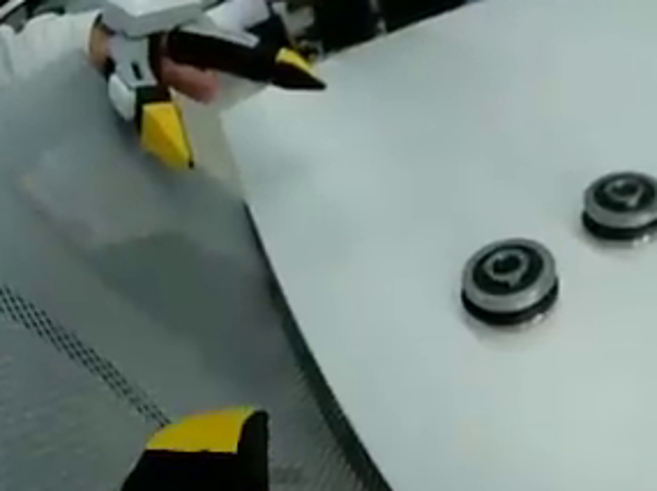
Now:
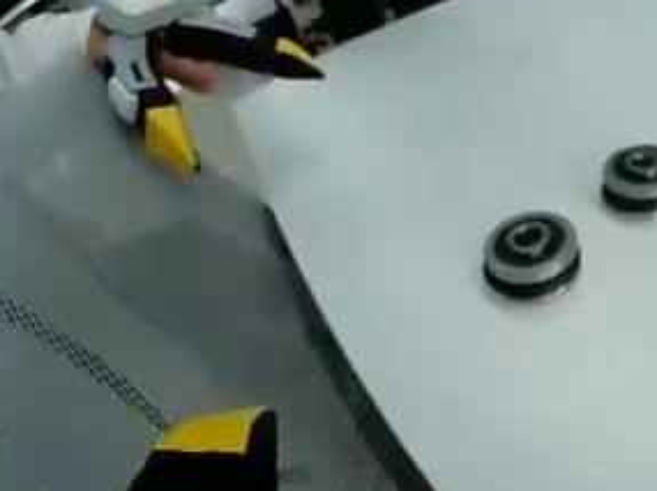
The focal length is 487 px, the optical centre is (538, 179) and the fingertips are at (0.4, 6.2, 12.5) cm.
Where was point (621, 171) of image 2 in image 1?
[601, 199]
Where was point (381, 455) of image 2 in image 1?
[358, 471]
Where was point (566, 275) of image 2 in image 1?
[544, 304]
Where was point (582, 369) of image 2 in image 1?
[558, 398]
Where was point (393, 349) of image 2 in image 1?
[370, 370]
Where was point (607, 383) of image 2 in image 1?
[583, 412]
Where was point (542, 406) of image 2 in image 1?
[518, 433]
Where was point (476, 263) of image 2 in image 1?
[454, 289]
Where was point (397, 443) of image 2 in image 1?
[371, 464]
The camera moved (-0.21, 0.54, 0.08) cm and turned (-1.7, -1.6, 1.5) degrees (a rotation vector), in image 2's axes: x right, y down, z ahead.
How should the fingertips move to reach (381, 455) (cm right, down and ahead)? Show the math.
In image 1: (358, 471)
Lens distortion: too large to triangulate
Estimated depth: about 17.1 cm
Right of the camera: about -6.5 cm
Down from the camera: about 11.4 cm
Offset = (right, down, depth) - fingertips = (-6.5, 11.4, 17.1) - (0.4, 6.2, 12.5) = (-6.9, 5.2, 4.6) cm
Would closing now pinch that exact spot? no
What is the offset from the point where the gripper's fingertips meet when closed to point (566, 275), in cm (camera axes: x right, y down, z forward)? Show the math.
In image 1: (544, 304)
Lens distortion: too large to triangulate
Estimated depth: about 20.2 cm
Right of the camera = (x - centre x) * depth / focal length = (566 - 538) * 20.2 / 487 = 1.2 cm
Down from the camera = (y - centre y) * depth / focal length = (275 - 179) * 20.2 / 487 = 4.0 cm
Offset = (right, down, depth) - fingertips = (1.2, 4.0, 20.2) - (0.4, 6.2, 12.5) = (0.8, -2.2, 7.7) cm
Would closing now pinch that exact spot? no
